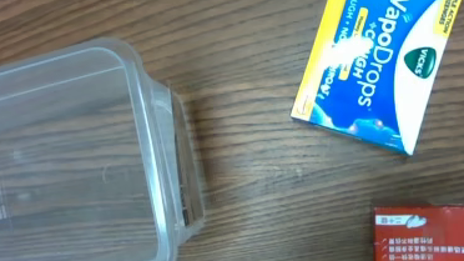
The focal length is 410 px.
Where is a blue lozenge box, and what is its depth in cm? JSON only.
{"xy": [393, 4], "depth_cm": 25.6}
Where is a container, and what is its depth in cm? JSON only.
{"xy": [26, 172], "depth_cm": 33.5}
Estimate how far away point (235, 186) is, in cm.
30.2
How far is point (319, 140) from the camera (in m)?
0.291
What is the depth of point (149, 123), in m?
0.215
